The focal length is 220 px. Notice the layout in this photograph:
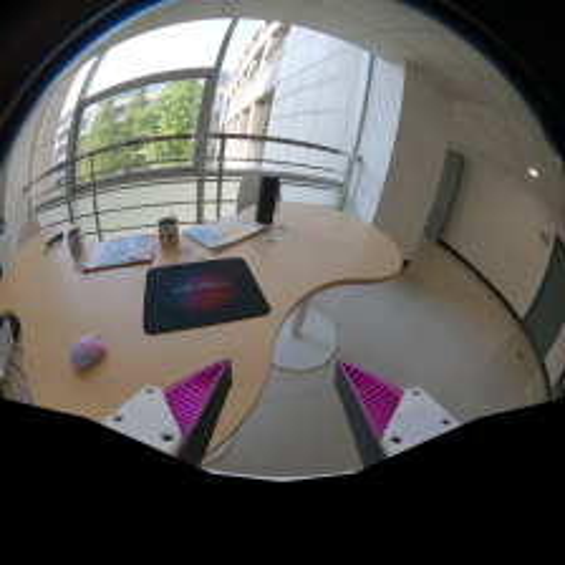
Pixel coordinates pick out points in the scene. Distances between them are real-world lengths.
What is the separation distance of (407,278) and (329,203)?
130.4 cm

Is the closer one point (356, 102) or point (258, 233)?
point (258, 233)

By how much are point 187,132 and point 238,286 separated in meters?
1.788

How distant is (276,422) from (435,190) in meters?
2.828

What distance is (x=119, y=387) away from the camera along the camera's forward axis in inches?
10.89

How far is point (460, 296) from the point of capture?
227.3cm

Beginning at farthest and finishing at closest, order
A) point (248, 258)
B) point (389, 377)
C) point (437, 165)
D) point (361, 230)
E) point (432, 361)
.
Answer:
point (437, 165)
point (432, 361)
point (389, 377)
point (361, 230)
point (248, 258)

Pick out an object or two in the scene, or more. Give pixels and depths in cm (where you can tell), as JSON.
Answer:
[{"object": "cup", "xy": [170, 230], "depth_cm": 64.3}, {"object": "wooden desk", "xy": [303, 248], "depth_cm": 80.5}, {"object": "book", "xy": [114, 250], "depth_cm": 59.8}, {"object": "grey desk pedestal", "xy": [306, 339], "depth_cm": 140.5}, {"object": "small pale lilac mouse", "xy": [89, 351]}, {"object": "door", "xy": [445, 198], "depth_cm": 344.1}]

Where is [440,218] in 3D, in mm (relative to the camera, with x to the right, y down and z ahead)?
(3390, -1370, 3703)

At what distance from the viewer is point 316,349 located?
1.349 m

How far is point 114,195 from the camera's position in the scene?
1.509 m

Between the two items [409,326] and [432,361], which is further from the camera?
[409,326]

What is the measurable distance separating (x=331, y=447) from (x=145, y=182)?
2440mm

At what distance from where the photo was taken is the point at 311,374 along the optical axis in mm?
1215

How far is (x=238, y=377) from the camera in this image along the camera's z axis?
1.191 feet

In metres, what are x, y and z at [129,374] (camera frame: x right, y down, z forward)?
(-0.282, 0.171, 0.305)

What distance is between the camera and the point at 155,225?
186.1 centimetres

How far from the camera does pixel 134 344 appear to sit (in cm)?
36.2
